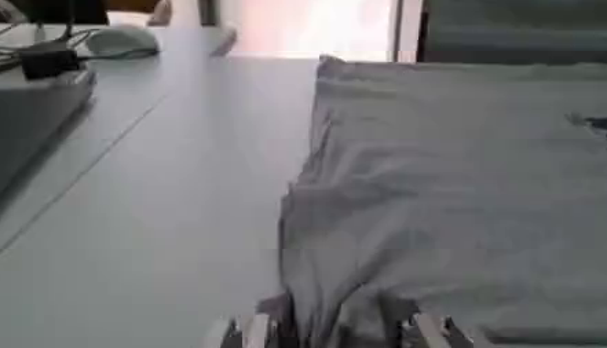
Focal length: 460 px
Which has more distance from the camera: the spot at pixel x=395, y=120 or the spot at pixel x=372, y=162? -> the spot at pixel x=395, y=120
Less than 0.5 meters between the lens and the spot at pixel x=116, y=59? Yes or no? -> no
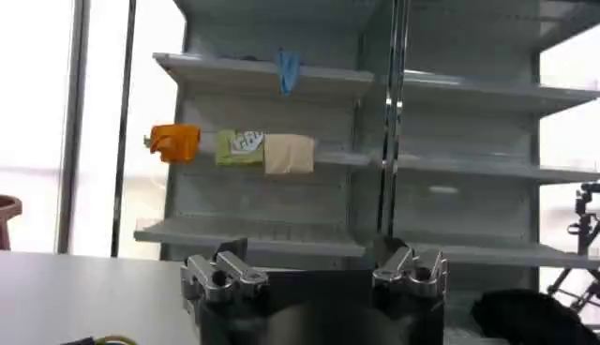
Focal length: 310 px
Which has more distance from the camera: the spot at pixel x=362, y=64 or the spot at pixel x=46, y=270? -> the spot at pixel x=362, y=64
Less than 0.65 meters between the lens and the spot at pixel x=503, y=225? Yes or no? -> no
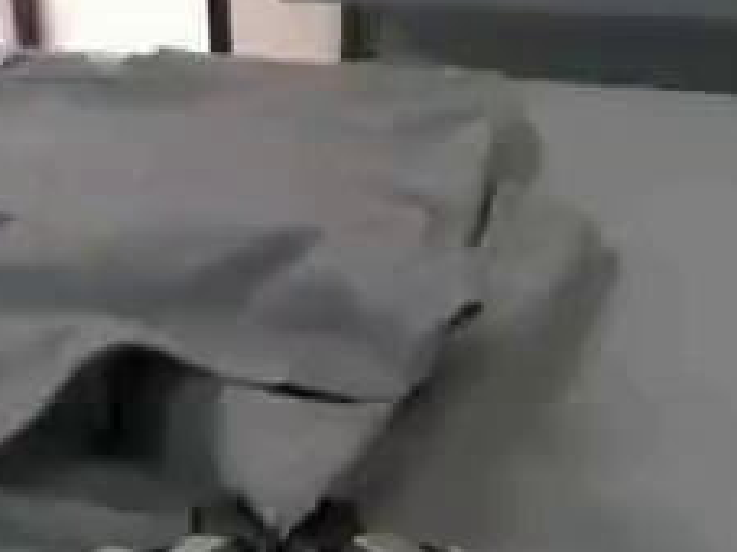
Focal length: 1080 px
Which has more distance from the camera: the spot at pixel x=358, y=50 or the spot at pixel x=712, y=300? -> the spot at pixel x=358, y=50
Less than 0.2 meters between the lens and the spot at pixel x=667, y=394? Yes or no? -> no
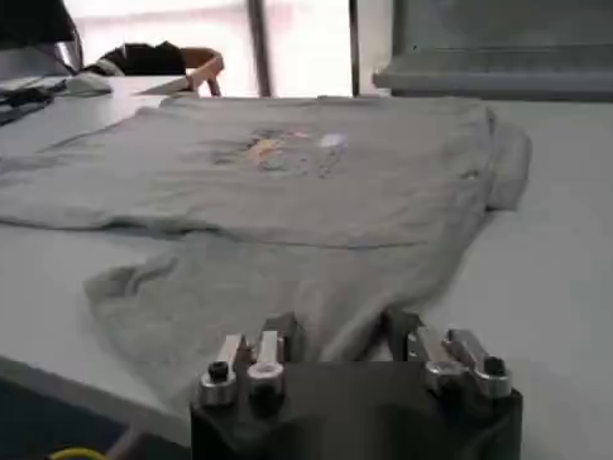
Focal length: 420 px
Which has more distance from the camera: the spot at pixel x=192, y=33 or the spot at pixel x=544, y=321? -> the spot at pixel x=192, y=33
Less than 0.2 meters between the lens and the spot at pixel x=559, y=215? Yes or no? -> no
